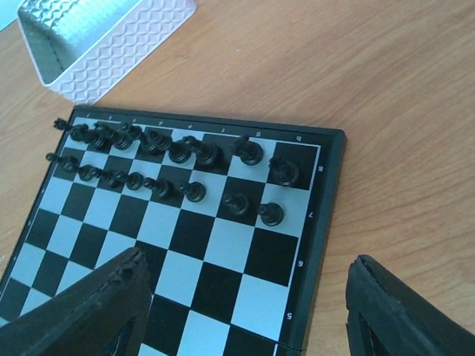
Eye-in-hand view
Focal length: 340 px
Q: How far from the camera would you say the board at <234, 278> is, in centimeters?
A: approximately 22.7 centimeters
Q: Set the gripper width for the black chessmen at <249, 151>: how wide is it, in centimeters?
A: approximately 1.5 centimeters
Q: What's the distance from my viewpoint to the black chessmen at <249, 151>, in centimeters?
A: approximately 23.9 centimeters
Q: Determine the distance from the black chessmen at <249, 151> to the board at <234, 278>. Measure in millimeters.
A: approximately 86 millimeters
